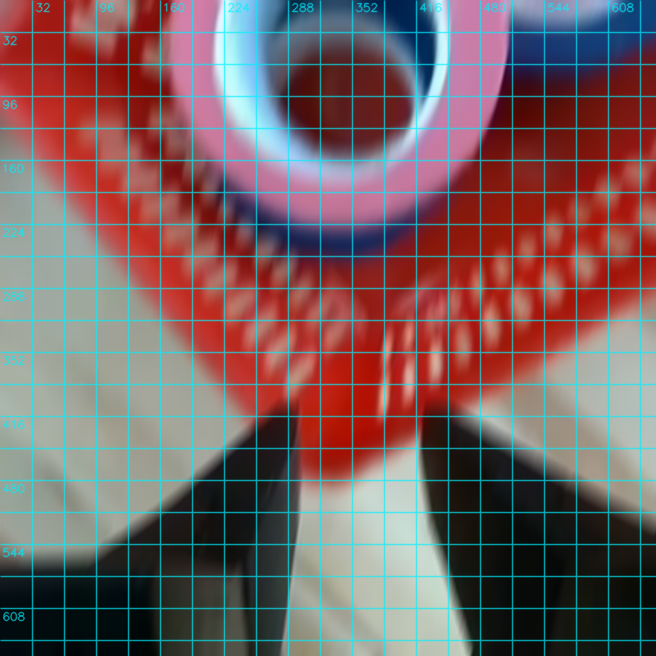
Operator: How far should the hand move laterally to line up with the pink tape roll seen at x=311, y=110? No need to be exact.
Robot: 0.01 m to the left.
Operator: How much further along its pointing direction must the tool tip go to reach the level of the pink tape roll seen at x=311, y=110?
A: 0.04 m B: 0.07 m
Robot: B: 0.07 m
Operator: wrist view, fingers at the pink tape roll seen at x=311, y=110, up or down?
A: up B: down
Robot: A: up
